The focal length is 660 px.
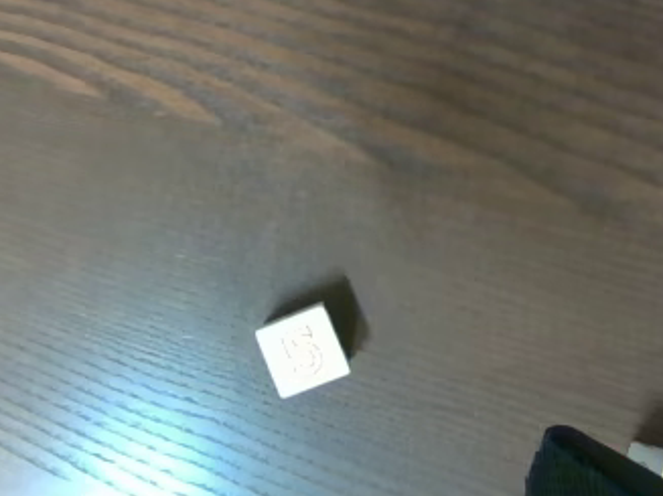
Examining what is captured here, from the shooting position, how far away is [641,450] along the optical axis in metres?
0.295

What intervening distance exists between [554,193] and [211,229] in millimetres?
153

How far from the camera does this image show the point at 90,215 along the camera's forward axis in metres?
0.307

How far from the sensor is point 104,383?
30.3 cm

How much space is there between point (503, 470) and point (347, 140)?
160 millimetres

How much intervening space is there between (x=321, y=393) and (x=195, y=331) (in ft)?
0.211

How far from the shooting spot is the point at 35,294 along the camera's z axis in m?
0.305

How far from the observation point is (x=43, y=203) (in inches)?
12.10

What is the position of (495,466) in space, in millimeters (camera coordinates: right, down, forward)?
(69, 94, 302)

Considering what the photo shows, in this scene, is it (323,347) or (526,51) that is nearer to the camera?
(323,347)

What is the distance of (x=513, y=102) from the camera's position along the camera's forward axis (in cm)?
30.8

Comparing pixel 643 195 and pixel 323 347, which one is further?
pixel 643 195

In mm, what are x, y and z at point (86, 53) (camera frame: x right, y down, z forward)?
(-122, -97, 311)

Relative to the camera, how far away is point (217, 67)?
12.22 inches

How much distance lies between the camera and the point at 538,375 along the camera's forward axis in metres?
0.304

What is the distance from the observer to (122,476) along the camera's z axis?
301 millimetres

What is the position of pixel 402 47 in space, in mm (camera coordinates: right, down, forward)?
(31, -93, 310)

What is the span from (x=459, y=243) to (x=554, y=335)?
55mm

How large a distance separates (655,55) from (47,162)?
28.2 centimetres

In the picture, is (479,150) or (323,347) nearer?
(323,347)

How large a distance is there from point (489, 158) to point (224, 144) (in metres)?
0.120
